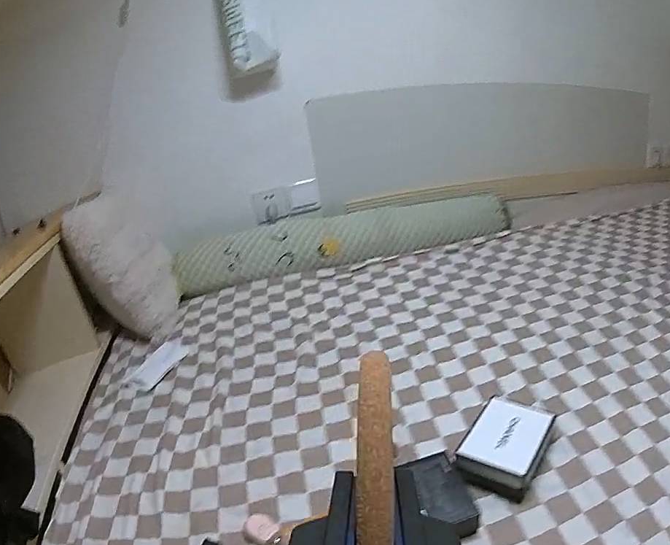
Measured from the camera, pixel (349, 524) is 86 millimetres away.
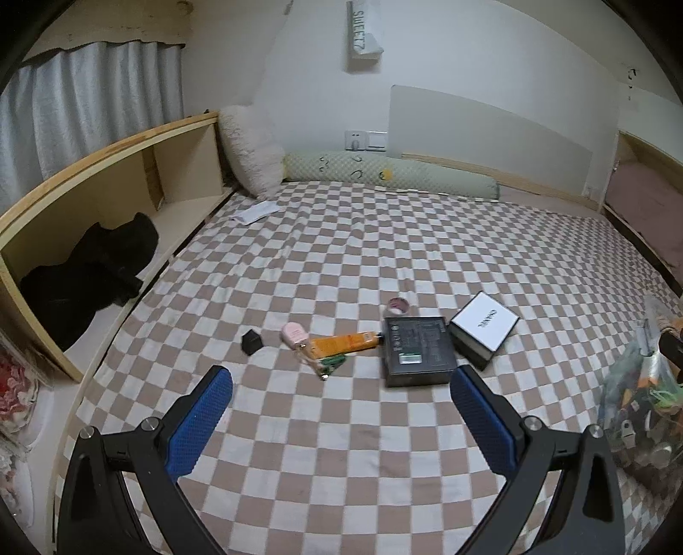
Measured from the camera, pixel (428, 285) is 517 millimetres away.
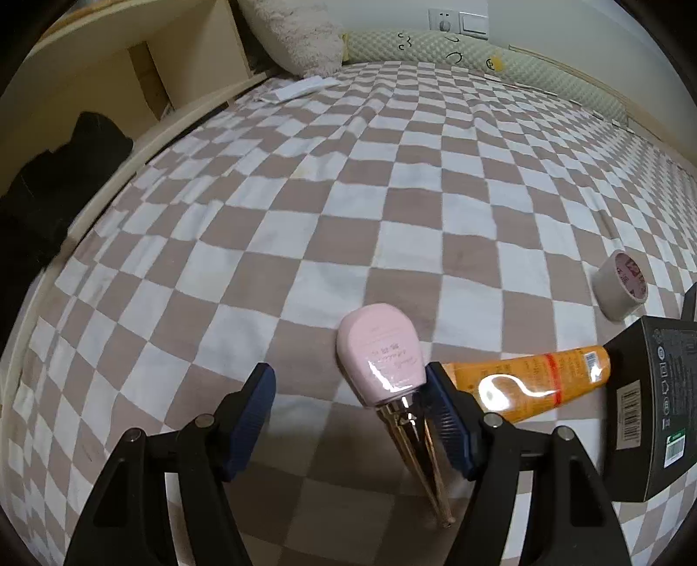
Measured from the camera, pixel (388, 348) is 108 millimetres away.
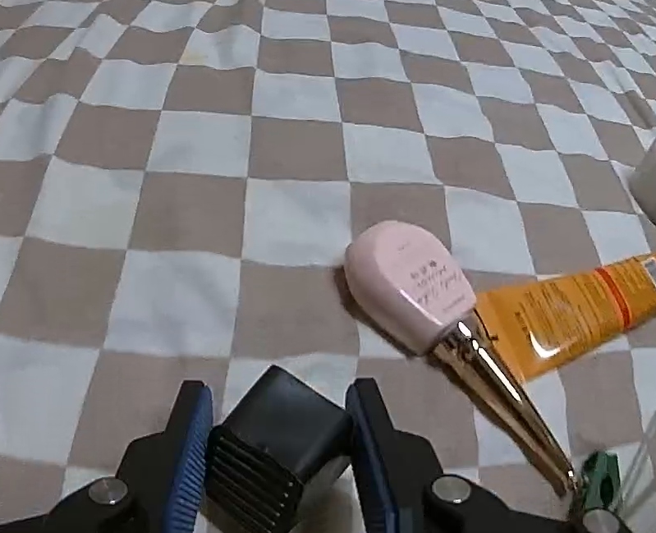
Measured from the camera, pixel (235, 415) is 101 millimetres away.
